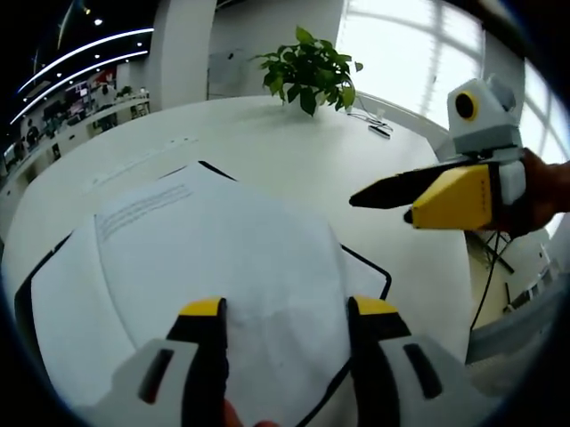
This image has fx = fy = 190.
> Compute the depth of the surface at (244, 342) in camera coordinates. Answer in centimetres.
9.8
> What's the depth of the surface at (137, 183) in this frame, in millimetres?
221
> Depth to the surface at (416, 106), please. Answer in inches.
57.5
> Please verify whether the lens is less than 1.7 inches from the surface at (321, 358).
No.
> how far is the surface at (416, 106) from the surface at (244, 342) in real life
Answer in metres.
2.366
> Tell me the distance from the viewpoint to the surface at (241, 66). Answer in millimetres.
2181
